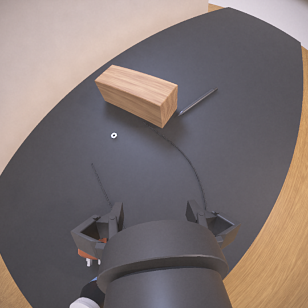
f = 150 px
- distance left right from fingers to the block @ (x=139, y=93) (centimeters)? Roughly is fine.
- left 2cm
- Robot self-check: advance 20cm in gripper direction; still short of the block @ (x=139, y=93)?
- nope
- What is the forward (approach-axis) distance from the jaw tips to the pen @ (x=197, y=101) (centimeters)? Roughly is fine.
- 18cm
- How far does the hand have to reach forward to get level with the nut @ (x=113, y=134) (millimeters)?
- 165mm
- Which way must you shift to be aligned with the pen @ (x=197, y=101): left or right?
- right
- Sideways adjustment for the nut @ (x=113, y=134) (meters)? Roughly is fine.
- left 0.07m
